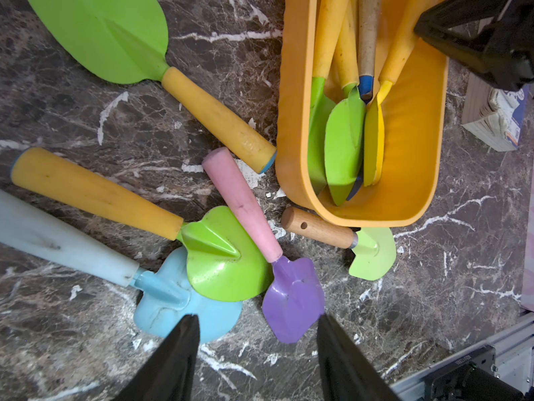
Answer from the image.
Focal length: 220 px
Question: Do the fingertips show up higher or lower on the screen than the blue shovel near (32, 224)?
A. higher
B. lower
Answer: B

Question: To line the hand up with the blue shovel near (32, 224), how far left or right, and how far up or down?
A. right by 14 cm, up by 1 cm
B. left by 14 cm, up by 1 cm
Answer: B

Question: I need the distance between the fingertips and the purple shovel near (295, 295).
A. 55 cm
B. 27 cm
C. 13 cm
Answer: C

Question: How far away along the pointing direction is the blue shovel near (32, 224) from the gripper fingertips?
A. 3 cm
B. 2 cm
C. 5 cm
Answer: C

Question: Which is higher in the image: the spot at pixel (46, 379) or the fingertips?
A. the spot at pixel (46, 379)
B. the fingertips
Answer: B

